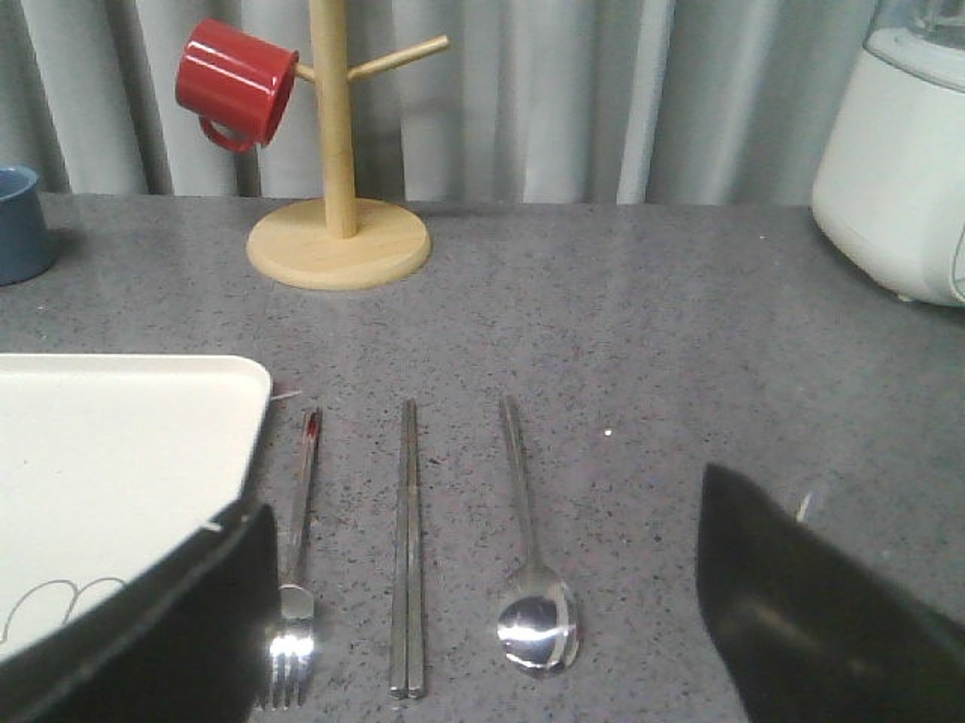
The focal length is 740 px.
What does the arm have to do, in the gripper's frame, to bring its fingertips to the silver fork at (x=290, y=648)?
a) 3.3 inches left / 6.3 inches down / 6.0 inches forward b) 3.3 inches right / 6.3 inches down / 6.0 inches forward c) 3.3 inches right / 6.3 inches up / 6.0 inches forward d) 3.3 inches left / 6.3 inches up / 6.0 inches forward
a)

